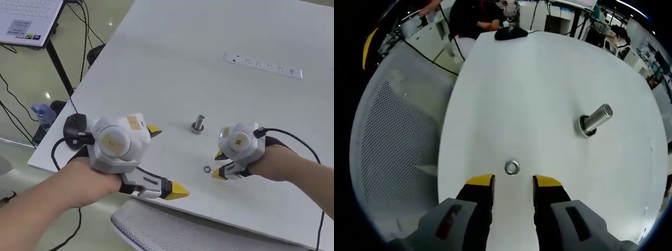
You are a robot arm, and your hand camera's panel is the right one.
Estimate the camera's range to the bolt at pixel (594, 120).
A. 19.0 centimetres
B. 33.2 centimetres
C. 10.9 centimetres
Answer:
C.
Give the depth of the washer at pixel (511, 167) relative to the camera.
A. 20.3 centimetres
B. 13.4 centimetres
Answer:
B.
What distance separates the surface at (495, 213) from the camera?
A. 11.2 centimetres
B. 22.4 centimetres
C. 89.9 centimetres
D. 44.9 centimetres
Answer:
A.
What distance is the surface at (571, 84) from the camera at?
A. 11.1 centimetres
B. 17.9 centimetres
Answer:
B.
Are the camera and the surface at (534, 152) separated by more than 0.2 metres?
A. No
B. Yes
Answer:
A.
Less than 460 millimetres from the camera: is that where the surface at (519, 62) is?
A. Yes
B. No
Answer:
A.
